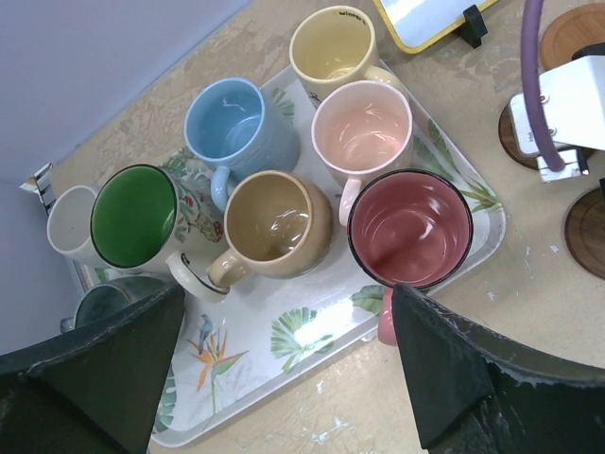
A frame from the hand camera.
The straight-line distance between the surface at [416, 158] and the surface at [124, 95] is 43.1 cm.
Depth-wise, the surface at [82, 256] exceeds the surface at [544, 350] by 7.6 cm.
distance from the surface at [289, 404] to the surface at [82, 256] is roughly 27.6 cm
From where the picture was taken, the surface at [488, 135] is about 37.5 cm away.
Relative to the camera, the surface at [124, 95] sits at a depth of 53.7 cm.
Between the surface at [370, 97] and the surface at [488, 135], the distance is 13.6 cm.
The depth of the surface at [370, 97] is 33.6 cm.
